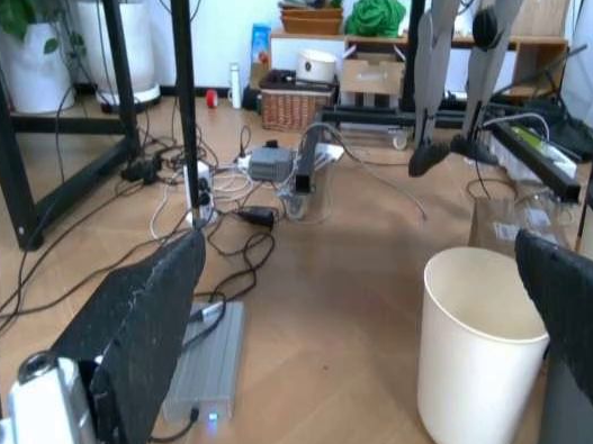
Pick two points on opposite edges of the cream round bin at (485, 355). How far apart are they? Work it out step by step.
Actual size ≈ 19.6 cm
Edges: (419, 351), (542, 359)
Apparent size = √((542 − 419)² + (359 − 351)²) = 123 px
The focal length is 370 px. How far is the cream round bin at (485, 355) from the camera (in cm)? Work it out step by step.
Depth = focal length × actual size ÷ apparent size = 370 × 19.6 ÷ 123 = 59.0 cm
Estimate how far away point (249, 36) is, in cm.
252.8
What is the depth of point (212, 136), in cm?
206.0
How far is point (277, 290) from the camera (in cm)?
105.3
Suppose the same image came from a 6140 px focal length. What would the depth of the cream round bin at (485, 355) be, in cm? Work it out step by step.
Depth = focal length × actual size ÷ apparent size = 6140 × 19.6 ÷ 123 = 978.4 cm
